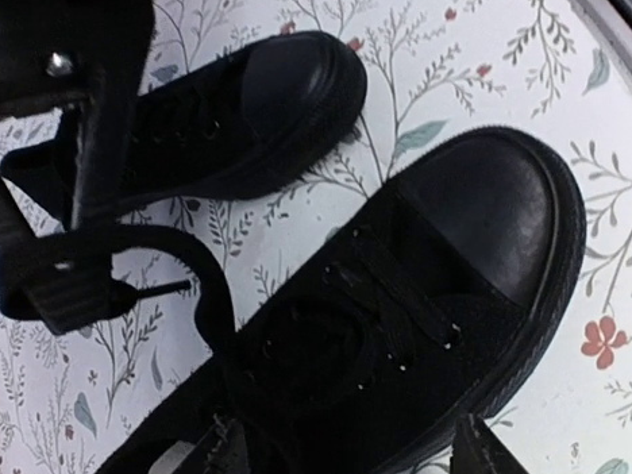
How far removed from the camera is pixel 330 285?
15.8 centimetres

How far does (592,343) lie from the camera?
148 millimetres

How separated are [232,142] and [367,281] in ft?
0.329

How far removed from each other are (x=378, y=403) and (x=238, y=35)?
25.8 centimetres

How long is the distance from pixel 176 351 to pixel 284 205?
0.329 feet

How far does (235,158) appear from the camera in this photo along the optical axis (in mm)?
213

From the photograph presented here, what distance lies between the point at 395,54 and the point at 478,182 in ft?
0.388

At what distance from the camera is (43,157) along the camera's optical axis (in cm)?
25.9

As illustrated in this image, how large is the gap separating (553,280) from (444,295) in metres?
0.035

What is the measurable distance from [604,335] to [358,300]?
0.311 feet

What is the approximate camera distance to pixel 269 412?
15.2cm

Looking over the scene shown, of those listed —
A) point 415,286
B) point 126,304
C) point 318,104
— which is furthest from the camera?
point 318,104

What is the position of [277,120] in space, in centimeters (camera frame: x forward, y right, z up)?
(20.1, -1.8, 5.2)

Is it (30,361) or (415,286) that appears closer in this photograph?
(415,286)

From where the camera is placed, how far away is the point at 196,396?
0.536ft

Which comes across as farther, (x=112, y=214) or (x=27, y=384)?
(x=27, y=384)

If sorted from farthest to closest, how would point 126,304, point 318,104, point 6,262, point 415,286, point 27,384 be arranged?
point 27,384
point 318,104
point 415,286
point 126,304
point 6,262

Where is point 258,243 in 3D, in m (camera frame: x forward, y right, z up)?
(0.234, -0.029, -0.004)

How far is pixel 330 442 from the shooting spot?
151 mm

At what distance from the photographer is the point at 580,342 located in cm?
15.1

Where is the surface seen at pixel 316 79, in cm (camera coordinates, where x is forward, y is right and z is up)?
(19.6, 0.0, 7.0)

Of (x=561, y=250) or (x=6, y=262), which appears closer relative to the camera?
(x=6, y=262)

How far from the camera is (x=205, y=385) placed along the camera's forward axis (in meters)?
0.164
